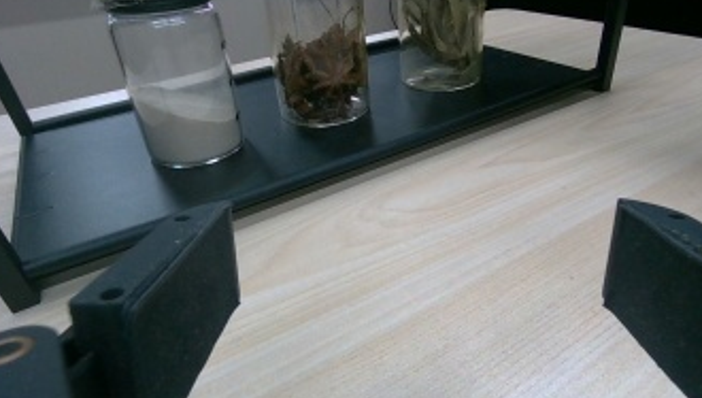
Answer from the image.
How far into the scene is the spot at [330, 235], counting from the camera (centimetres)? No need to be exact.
About 22 cm from the camera.
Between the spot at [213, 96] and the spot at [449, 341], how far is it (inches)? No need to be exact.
About 7 in apart.
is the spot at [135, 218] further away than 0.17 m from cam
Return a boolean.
true
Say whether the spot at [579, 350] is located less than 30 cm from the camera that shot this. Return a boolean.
true
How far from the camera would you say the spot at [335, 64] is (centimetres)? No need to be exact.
The camera is 29 cm from the spot at [335, 64].
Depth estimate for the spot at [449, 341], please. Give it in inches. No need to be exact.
It's 6 in away.
